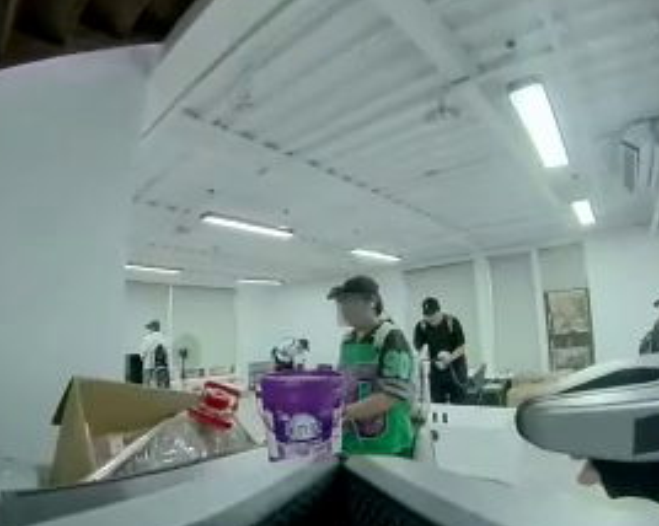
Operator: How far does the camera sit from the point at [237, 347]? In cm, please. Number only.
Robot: 556
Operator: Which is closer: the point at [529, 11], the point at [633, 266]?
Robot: point at [529, 11]
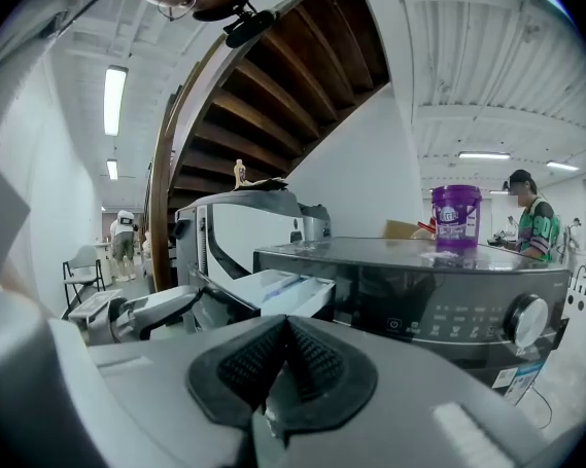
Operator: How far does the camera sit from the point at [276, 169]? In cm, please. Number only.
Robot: 176
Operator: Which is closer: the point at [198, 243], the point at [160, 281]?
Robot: point at [198, 243]
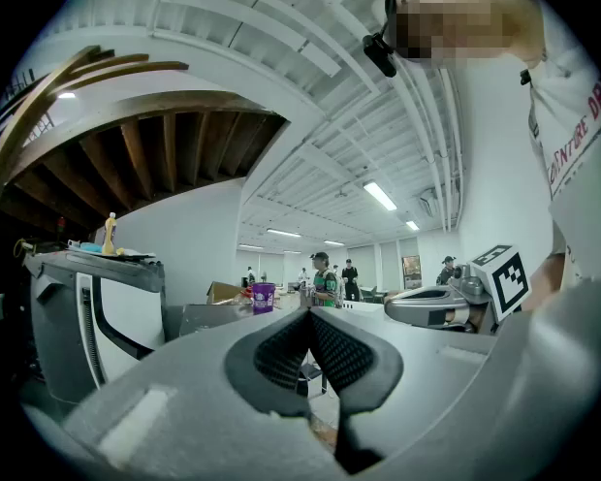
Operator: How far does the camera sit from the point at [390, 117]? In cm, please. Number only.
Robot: 112
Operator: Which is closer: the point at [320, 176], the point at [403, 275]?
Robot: point at [320, 176]
